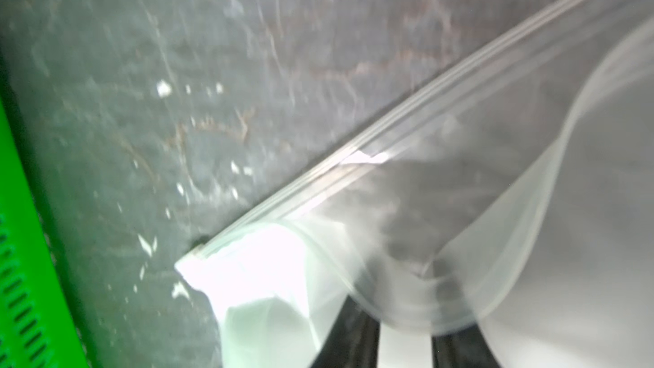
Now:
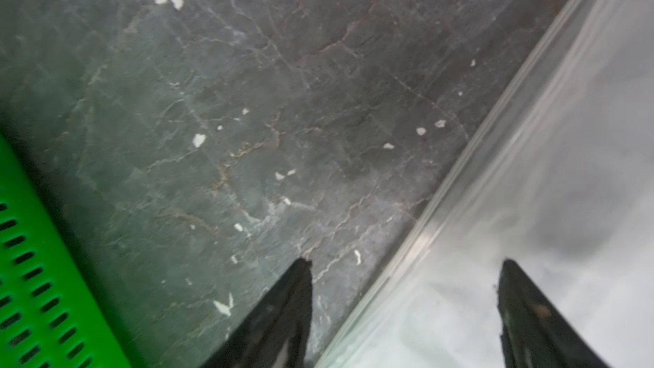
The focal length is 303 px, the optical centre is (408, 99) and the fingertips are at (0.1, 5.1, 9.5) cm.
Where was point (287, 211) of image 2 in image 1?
[232, 202]
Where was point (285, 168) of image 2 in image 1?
[243, 164]
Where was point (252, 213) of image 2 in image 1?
[197, 184]
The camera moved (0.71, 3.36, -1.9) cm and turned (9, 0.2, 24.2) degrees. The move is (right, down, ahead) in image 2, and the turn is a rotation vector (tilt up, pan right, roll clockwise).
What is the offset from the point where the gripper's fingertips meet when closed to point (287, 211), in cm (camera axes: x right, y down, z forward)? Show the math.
Same point in image 1: (232, 202)
Lens distortion: small
Corrected for the turn = (232, 202) rotated by (-9, -0.2, -24.2) degrees = (288, 329)
Disparity in y = 329 - 211 = 118 px
Pixels from centre = 329 - 99 = 230 px
Depth = (focal length * move down - pixels from centre * move ahead) / disparity = (303 * 3.36 - 230 * (-1.9)) / 118 = (1018.08 - (-437)) / 118 = 1455.08 / 118 = 12.3 cm
Right of the camera ~ -4.9 cm
Down from the camera ~ 4.3 cm
Offset = (right, down, depth) - fingertips = (-4.9, 4.3, 12.3) - (0.1, 5.1, 9.5) = (-5.0, -0.8, 2.8) cm
Between the fingers? no
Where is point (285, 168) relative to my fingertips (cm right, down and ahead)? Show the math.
Same point in image 1: (243, 164)
Lens distortion: small
Corrected for the turn = (243, 164) rotated by (-9, -0.2, -24.2) degrees = (285, 283)
Disparity in y = 283 - 168 = 115 px
Pixels from centre = 283 - 99 = 184 px
Depth = (focal length * move down - pixels from centre * move ahead) / disparity = (303 * 3.36 - 184 * (-1.9)) / 115 = (1018.08 - (-349.6)) / 115 = 1367.68 / 115 = 11.9 cm
Right of the camera ~ -4.8 cm
Down from the camera ~ 2.5 cm
Offset = (right, down, depth) - fingertips = (-4.8, 2.5, 11.9) - (0.1, 5.1, 9.5) = (-4.9, -2.6, 2.4) cm
Between the fingers? no
